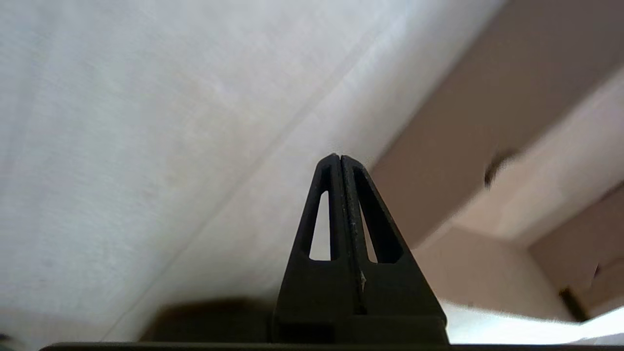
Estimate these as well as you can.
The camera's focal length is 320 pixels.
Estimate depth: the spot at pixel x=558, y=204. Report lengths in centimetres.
42.3
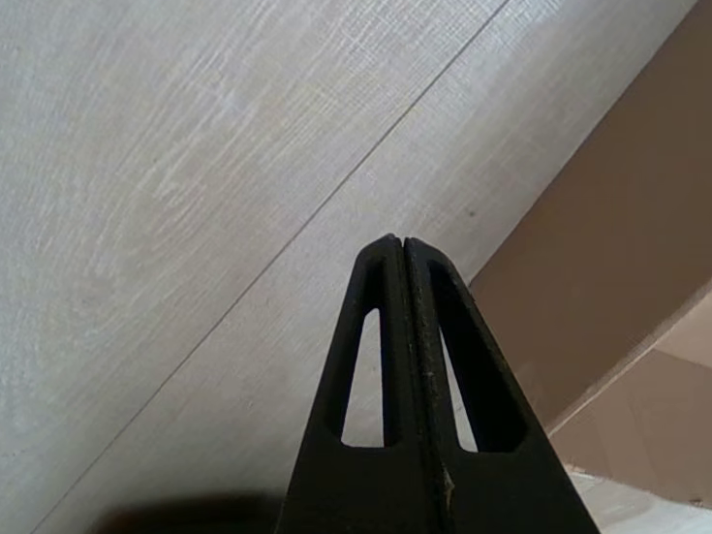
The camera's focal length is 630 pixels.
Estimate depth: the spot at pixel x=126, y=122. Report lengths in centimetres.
31.5
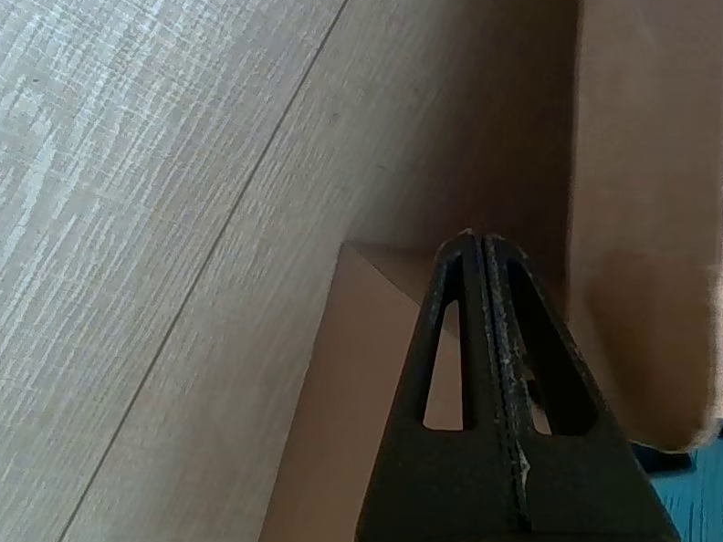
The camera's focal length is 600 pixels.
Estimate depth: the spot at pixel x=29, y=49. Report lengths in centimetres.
17.1
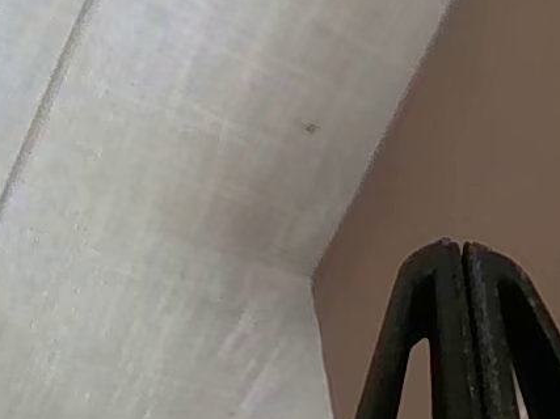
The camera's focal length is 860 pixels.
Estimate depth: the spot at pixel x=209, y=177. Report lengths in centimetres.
28.5
